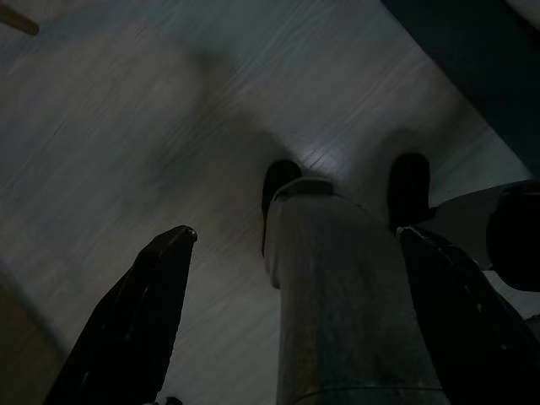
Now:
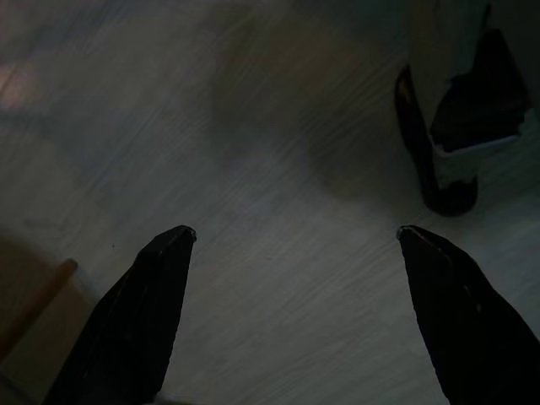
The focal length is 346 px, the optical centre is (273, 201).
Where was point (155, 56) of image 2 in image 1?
[62, 78]
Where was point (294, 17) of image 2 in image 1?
[161, 53]
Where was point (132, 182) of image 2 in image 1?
[47, 173]
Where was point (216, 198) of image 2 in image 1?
[113, 183]
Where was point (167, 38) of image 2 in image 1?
[71, 65]
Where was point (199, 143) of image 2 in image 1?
[98, 141]
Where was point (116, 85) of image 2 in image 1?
[32, 98]
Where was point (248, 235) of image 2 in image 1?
[140, 211]
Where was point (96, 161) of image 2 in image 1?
[17, 157]
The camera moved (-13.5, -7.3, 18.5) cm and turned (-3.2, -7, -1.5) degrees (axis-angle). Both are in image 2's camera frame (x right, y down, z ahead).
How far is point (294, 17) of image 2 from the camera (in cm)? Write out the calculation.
Match in image 1: (161, 53)
Lens distortion: small
Without the rotation = (161, 53) rotated by (3.2, 7, 1.5) degrees = (208, 32)
Disparity in x = 208 − 294 = -86 px
Pixels from centre = 208 − 273 = -65 px
Depth = (focal length × move right − pixels from centre × move ahead) ÷ disparity = (346 × (-13.5) − (-65) × 18.5) ÷ (-86) = (-4671 − (-1202.5)) ÷ (-86) = -3468.5 ÷ (-86) = 40.3 cm
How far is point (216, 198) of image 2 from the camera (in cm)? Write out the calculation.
Match in image 1: (113, 183)
Lens distortion: small
Without the rotation = (113, 183) rotated by (3.2, 7, 1.5) degrees = (162, 161)
Disparity in x = 162 − 216 = -54 px
Pixels from centre = 162 − 273 = -111 px
Depth = (focal length × move right − pixels from centre × move ahead) ÷ disparity = (346 × (-13.5) − (-111) × 18.5) ÷ (-54) = (-4671 − (-2053.5)) ÷ (-54) = -2617.5 ÷ (-54) = 48.5 cm
